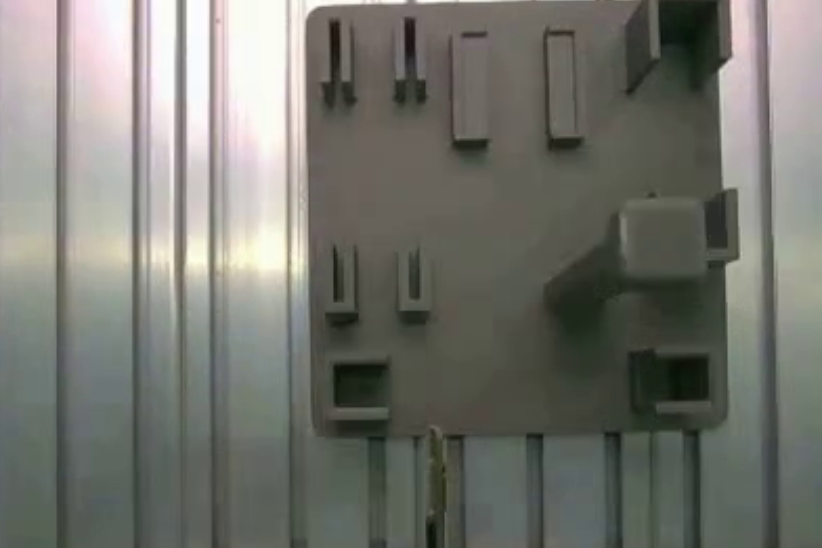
| the fixture plate depth estimate | 415 millimetres. |
| breadth of the fixture plate | 201 millimetres. |
